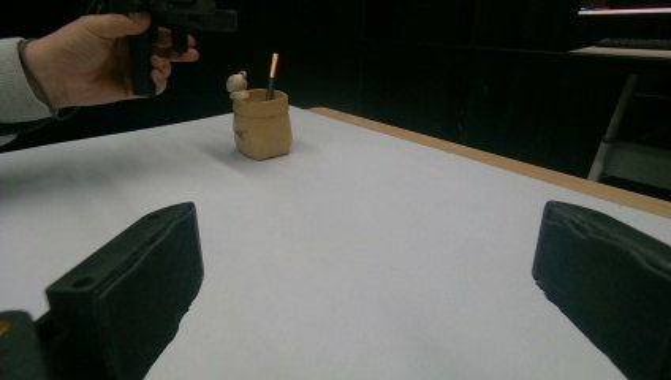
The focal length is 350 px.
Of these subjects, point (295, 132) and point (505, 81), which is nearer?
point (295, 132)

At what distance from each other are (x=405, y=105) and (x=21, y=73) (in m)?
1.425

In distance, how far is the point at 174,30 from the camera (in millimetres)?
394

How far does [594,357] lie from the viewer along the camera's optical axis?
0.192 metres

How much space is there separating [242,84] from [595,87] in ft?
5.478

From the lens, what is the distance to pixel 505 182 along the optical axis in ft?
1.295

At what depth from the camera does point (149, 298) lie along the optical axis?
6.8cm

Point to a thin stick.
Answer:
(271, 75)

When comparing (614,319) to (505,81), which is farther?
(505,81)

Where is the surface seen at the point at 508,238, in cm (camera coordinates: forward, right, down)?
(29.7, 15.1, 4.2)

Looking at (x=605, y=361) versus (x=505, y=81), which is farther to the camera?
(x=505, y=81)

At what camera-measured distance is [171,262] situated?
0.248 feet

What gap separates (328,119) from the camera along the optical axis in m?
0.630

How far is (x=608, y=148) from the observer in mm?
1357

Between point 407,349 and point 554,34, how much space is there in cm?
167.9

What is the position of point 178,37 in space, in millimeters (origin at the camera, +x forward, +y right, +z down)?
(398, -182, -177)

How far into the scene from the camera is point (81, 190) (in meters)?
0.375
